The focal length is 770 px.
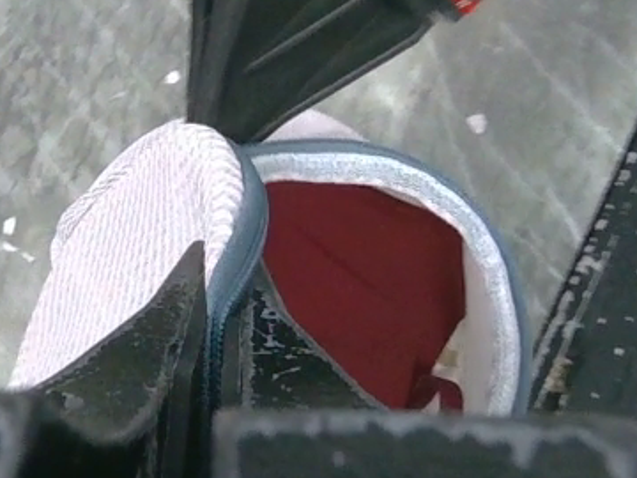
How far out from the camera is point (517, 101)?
1.315ft

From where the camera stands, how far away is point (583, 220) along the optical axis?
393 millimetres

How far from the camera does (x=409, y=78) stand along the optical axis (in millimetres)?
399

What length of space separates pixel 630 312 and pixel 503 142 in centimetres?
10.3

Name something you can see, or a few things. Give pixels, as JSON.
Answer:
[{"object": "bra", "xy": [365, 277]}]

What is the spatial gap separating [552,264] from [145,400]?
339 millimetres

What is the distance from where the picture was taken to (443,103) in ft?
1.306

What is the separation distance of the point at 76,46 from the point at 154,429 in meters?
0.364

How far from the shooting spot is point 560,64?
40.6 cm

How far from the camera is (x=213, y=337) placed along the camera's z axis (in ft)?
0.333

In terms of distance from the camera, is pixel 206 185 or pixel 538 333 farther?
pixel 538 333

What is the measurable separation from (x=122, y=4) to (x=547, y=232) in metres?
0.251

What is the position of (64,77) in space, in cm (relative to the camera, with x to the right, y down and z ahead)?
(-13.4, -8.5, 38.7)

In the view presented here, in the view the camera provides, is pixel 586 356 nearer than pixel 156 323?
No

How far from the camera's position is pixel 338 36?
218 mm

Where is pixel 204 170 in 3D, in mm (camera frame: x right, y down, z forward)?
(-25, -15, 164)

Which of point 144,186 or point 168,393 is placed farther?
point 144,186

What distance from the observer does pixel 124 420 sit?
70mm
